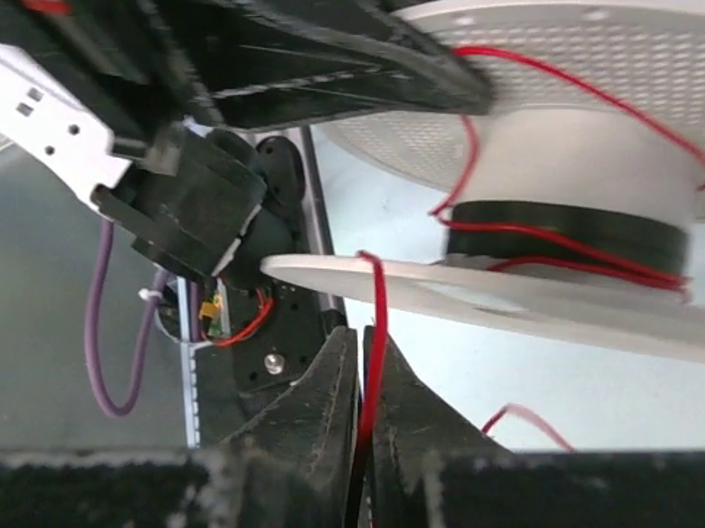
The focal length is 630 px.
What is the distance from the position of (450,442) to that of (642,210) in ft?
0.423

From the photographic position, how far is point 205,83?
0.519 ft

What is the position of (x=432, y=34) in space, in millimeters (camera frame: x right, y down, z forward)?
(20, -57, 155)

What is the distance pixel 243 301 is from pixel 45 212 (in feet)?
0.886

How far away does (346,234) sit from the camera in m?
0.460

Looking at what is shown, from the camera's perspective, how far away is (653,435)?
33.4 centimetres

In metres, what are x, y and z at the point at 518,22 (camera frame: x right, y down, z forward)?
(0.038, -0.055, 0.142)

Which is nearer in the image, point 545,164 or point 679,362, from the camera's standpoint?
point 545,164

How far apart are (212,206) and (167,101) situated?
0.202 metres

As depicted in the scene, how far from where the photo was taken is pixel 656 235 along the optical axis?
0.179m

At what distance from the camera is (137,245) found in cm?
36.5

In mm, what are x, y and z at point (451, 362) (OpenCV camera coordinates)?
(62, 62, 394)

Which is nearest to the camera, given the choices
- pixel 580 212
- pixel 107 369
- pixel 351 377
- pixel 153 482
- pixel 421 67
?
pixel 153 482

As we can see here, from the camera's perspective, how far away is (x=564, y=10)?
13.5 centimetres

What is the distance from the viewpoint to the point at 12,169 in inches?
25.82

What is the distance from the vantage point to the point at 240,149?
38.6cm

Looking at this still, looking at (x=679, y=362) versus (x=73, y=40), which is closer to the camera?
(x=73, y=40)

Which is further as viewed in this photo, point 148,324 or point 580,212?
point 148,324

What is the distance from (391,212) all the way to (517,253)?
0.270m

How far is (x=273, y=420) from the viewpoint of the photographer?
8.8 centimetres

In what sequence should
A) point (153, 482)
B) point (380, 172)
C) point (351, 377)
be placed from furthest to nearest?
point (380, 172) > point (351, 377) > point (153, 482)

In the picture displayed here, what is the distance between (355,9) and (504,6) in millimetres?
33

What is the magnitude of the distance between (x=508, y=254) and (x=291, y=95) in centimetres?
7.8
